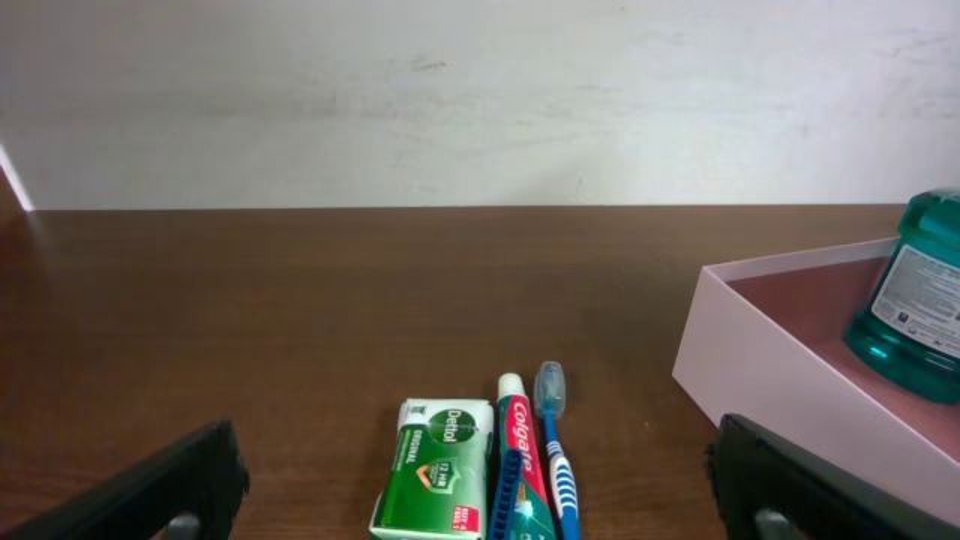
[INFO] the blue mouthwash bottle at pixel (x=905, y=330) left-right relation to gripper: right
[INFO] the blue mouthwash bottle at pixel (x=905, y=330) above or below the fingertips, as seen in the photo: above
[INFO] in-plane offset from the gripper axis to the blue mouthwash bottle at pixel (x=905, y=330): right 28.9 cm, down 10.8 cm
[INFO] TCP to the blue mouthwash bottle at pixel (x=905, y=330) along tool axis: 20.7 cm
